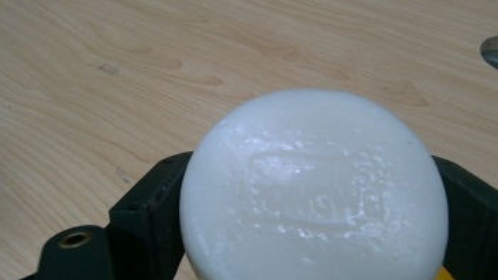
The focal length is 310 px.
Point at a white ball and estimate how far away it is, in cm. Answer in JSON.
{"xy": [313, 211], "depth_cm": 6.9}
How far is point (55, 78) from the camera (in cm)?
29.3
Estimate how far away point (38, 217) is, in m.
0.222
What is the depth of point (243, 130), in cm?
7.8
